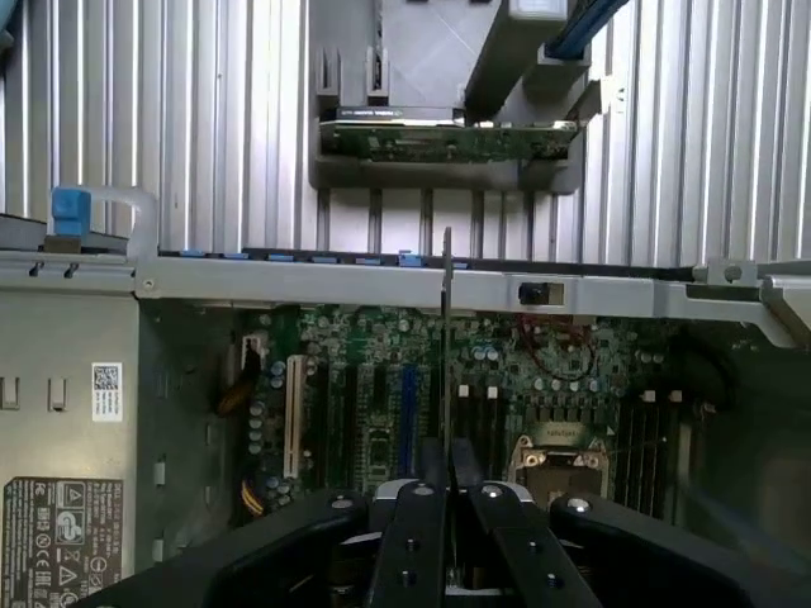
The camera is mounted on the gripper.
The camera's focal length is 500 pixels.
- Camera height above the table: 38.2 centimetres.
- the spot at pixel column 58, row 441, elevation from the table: 16.4 centimetres.
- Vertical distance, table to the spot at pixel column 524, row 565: 30.7 centimetres.
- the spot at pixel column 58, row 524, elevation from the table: 16.4 centimetres.
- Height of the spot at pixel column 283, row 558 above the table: 29.5 centimetres.
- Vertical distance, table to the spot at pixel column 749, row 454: 8.7 centimetres.
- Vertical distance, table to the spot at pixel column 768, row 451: 10.3 centimetres.
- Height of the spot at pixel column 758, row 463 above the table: 9.6 centimetres.
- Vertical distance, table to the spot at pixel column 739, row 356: 7.9 centimetres.
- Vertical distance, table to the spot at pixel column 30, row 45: 0.0 centimetres.
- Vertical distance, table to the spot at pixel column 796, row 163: 0.0 centimetres.
